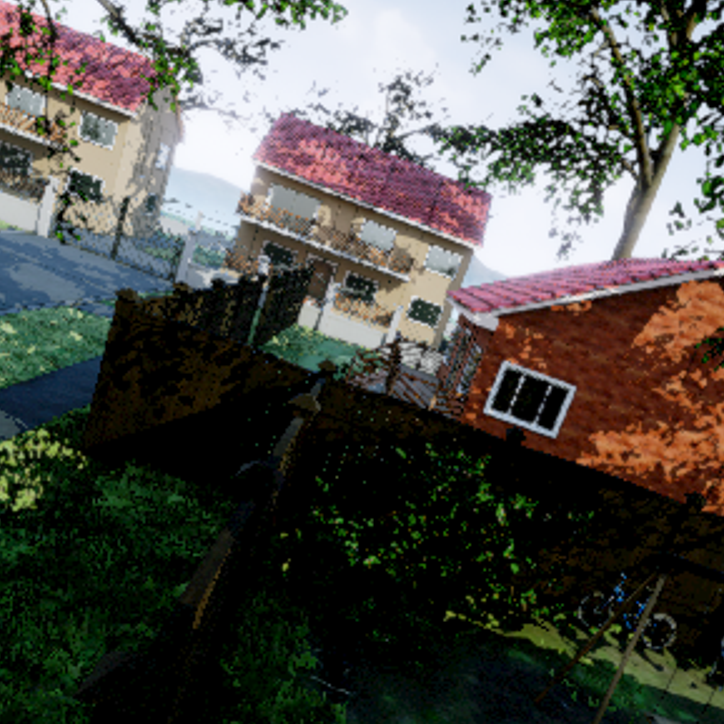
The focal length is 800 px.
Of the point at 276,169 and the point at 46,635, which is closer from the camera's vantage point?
the point at 46,635

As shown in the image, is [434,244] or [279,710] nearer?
[279,710]

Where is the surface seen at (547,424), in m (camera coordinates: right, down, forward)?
(4.84, 1.67, 20.54)

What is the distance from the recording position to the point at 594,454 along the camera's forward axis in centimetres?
2055

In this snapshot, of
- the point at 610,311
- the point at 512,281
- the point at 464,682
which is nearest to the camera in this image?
the point at 464,682

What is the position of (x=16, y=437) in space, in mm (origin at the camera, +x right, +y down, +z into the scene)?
(-5175, 1210, 12444)

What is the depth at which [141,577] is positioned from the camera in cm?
895

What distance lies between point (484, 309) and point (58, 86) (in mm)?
35636

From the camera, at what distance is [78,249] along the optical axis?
38334 mm

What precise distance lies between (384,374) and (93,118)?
1165 inches

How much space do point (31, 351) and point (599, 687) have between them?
13517 millimetres

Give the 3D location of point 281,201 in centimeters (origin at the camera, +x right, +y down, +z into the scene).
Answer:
(-488, -971, 5439)

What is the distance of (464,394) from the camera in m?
21.5

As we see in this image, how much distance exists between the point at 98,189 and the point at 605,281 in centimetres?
3590

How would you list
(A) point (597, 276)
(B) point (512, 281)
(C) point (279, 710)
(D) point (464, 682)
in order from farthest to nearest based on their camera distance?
(B) point (512, 281)
(A) point (597, 276)
(D) point (464, 682)
(C) point (279, 710)

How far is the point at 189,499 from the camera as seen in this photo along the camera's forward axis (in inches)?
445

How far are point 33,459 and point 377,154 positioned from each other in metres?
42.8

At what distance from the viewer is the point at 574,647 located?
10.9 m

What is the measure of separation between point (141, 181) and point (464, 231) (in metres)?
20.2

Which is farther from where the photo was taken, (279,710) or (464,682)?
(464,682)

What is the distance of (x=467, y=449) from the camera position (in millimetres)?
12090

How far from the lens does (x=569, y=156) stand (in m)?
44.0

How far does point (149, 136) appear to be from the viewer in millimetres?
51935
